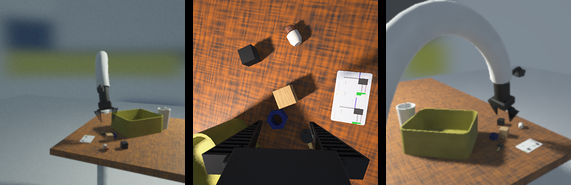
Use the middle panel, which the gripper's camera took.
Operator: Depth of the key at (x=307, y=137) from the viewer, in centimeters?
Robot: ~23.1 centimeters.
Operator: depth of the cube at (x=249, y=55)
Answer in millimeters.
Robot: ~221 millimeters.
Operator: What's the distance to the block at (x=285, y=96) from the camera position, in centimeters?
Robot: ~20.7 centimeters.
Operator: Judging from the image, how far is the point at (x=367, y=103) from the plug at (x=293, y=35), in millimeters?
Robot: ~165 millimeters.
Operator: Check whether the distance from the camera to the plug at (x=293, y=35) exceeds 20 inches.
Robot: No.
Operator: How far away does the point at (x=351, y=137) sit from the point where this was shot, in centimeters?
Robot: ~21.9 centimeters.
